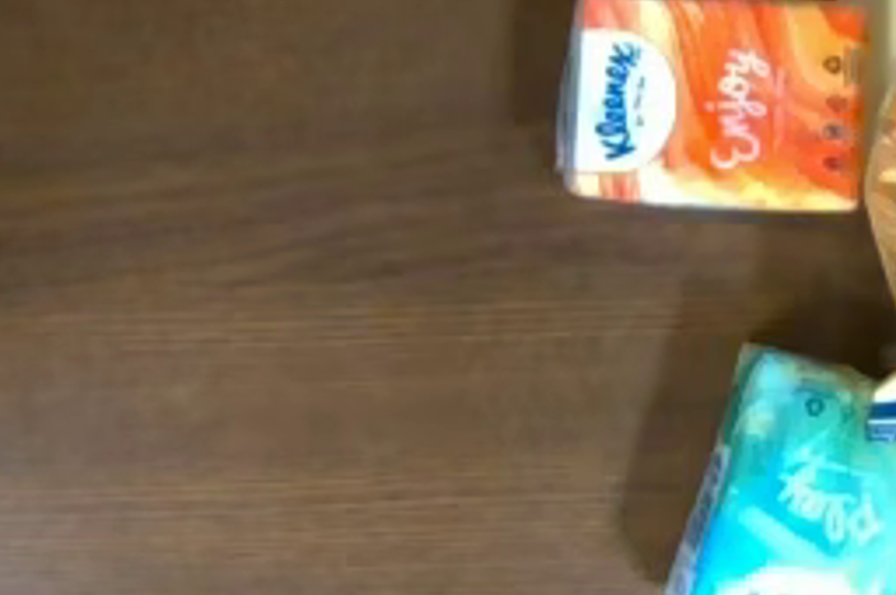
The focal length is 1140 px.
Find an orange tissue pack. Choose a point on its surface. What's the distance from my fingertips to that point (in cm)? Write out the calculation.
Where the fingertips would meet: pixel (448, 586), depth ≈ 9.5 cm
Orange tissue pack: pixel (712, 99), depth ≈ 29.1 cm
Forward = object depth − fingertip depth = 29.1 − 9.5 = 19.6 cm
Right of the fingertips ≈ 6.5 cm
Down from the fingertips ≈ -5.5 cm
Straight-line distance = √(forward² + right² + down²) = √(19.6² + 6.5² + (-5.5)²) = 21.4 cm
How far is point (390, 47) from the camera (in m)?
0.318
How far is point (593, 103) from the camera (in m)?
0.291
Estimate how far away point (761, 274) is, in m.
0.316
